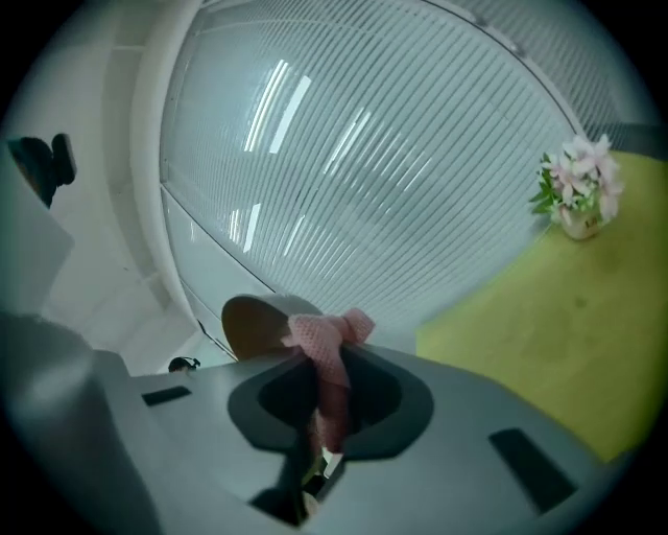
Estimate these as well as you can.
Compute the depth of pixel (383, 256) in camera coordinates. 41.9 cm.
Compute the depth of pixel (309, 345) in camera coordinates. 8.9 cm.
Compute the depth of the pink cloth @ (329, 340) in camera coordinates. 9.3 cm.
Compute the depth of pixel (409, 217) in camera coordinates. 34.6 cm.
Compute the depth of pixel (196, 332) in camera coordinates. 216.9 cm.
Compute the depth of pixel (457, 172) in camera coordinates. 25.9 cm.
